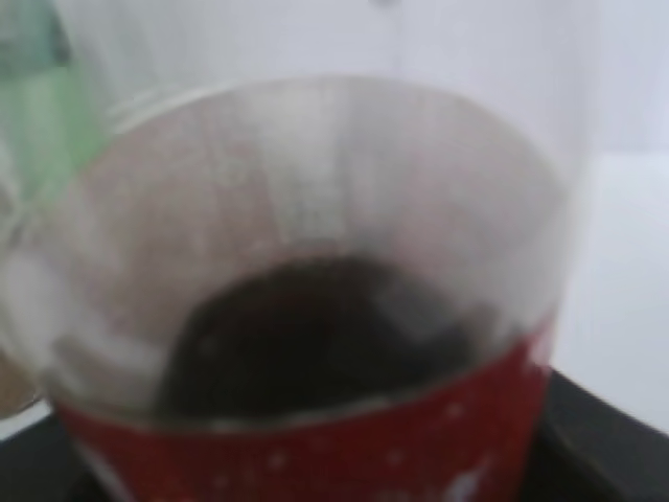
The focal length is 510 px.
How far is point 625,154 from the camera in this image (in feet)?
1.195

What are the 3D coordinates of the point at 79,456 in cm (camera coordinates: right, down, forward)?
(-3.2, 2.8, 6.5)

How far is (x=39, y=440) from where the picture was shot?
0.226 ft

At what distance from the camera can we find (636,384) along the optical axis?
209 millimetres

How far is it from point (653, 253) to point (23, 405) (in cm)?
31.4

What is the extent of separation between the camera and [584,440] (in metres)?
0.065

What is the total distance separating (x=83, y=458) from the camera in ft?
0.211

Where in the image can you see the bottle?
(314, 261)

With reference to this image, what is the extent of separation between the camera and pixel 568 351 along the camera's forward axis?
0.743 feet

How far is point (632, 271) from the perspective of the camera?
26.4 centimetres

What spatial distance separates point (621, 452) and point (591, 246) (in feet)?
0.807

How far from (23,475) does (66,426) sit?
0.042 feet

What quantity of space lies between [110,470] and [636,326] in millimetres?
236

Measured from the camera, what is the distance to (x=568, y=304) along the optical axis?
0.253 metres

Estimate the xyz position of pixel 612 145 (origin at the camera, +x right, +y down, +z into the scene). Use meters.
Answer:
(0.198, -0.062, 0.372)
